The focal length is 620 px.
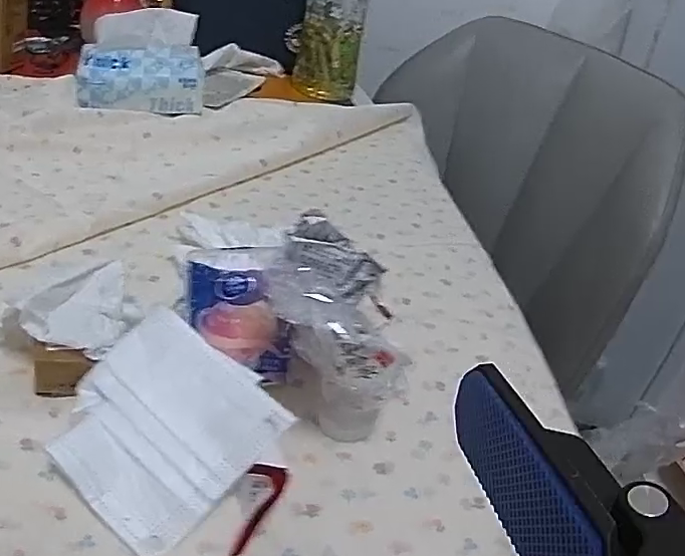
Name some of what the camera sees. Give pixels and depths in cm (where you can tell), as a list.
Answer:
- red scrap (256, 519): 26.6 cm
- blue-and-pink wrapper (236, 316): 32.5 cm
- white face mask (171, 447): 26.8 cm
- crushed clear plastic bottle (347, 361)
- small brown box (60, 371): 28.4 cm
- grey chair (547, 181): 78.4 cm

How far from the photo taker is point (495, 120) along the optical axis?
0.832m

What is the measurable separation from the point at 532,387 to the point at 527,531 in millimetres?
320

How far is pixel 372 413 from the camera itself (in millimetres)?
314

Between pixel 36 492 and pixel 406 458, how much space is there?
187 mm

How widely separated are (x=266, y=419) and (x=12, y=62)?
65.5 cm

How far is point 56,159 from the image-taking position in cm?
50.0

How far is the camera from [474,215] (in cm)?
86.0

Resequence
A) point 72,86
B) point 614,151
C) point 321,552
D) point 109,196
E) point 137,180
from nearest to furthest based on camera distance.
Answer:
point 321,552 < point 109,196 < point 137,180 < point 72,86 < point 614,151

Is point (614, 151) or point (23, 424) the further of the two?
point (614, 151)

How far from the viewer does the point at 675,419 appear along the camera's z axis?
1.254 metres

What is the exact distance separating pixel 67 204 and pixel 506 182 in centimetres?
59.4

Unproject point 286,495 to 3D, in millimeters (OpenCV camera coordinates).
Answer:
(-23, 105, 285)

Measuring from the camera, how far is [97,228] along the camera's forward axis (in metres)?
0.421

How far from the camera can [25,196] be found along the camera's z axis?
1.442ft

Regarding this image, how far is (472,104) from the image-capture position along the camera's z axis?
0.846 metres

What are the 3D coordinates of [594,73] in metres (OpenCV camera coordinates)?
(0.354, -0.259, 0.760)

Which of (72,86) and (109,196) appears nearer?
(109,196)
